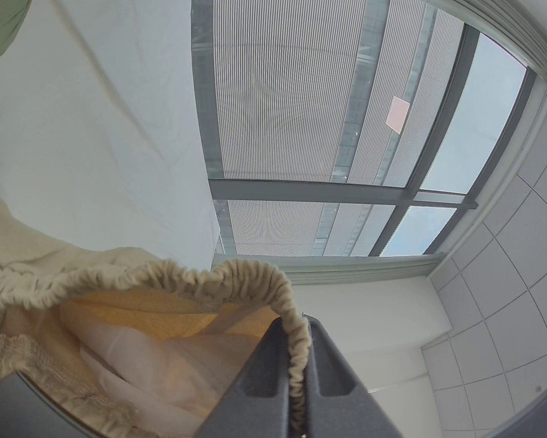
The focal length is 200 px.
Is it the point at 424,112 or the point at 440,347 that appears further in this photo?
the point at 440,347

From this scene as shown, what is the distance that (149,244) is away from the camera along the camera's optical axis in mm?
662

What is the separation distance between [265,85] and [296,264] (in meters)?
1.494

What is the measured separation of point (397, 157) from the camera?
1348 millimetres

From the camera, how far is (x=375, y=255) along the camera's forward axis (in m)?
2.118

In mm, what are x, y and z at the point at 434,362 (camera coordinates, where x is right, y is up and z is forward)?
(2022, -1896, 1805)

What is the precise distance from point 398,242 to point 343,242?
711 mm

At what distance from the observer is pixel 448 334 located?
173.4 cm

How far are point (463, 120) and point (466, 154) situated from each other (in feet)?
1.256

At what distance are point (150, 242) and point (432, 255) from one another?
2778 millimetres

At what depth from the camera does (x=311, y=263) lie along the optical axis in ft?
6.237

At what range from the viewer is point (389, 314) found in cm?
192.8

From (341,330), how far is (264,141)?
187.9 centimetres

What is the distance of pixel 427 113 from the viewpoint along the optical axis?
1066 millimetres

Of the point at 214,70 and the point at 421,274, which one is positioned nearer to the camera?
the point at 214,70

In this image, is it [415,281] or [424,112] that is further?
[415,281]

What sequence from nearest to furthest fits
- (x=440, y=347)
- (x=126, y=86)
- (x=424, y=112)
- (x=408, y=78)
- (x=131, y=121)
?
(x=126, y=86), (x=131, y=121), (x=408, y=78), (x=424, y=112), (x=440, y=347)

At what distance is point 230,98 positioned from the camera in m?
1.080

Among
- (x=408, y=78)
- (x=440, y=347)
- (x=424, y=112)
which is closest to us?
(x=408, y=78)

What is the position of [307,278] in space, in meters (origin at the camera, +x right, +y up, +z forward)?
(0.345, -0.628, 2.061)

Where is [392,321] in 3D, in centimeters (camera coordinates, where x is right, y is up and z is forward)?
(128.1, -114.4, 186.9)

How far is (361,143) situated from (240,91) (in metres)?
0.870

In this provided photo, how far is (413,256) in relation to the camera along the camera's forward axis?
2.016 m
